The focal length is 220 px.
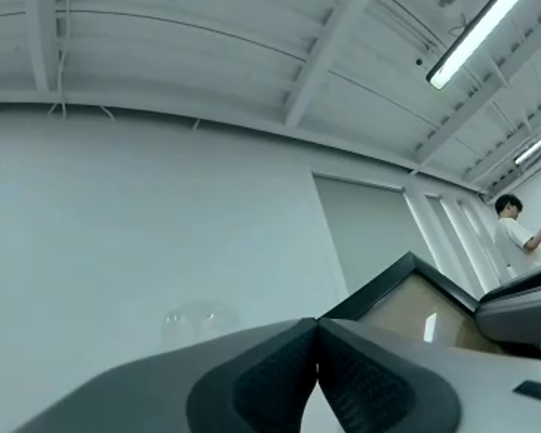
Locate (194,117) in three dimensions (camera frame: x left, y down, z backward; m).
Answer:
(0.667, -0.830, -1.806)

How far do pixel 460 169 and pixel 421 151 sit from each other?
52.06 inches

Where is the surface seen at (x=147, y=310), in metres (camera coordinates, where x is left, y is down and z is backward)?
(0.605, 0.453, -1.011)

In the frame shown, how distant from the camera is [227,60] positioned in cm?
145.0

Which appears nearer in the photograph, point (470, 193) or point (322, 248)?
point (322, 248)

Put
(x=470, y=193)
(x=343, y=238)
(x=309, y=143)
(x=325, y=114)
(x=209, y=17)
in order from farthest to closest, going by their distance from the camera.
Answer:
(x=470, y=193), (x=309, y=143), (x=325, y=114), (x=343, y=238), (x=209, y=17)

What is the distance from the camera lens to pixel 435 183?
2.81m

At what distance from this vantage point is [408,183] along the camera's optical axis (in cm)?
251.2

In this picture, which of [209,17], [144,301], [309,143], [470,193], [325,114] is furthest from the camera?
[470,193]

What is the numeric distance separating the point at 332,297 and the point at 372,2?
81.11 inches

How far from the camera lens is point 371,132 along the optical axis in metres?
2.15

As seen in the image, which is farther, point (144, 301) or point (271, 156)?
point (271, 156)

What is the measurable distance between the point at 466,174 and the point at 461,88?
210.2 centimetres

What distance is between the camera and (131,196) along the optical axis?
1282 mm

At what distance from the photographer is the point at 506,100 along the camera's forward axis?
1625mm

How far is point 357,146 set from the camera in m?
2.05

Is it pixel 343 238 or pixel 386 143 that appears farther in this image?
pixel 386 143

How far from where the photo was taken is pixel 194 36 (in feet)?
4.17

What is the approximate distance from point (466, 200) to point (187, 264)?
4.23 m

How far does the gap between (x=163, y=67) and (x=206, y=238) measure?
1301mm

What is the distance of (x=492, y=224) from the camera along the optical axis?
2823mm

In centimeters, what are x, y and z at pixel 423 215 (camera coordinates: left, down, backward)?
(-180.5, 0.7, -226.1)

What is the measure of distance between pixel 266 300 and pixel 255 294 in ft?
0.22
